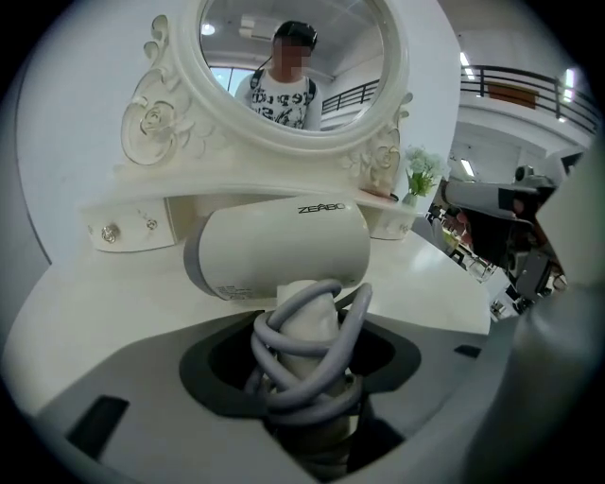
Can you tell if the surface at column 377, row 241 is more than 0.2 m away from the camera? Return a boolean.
True

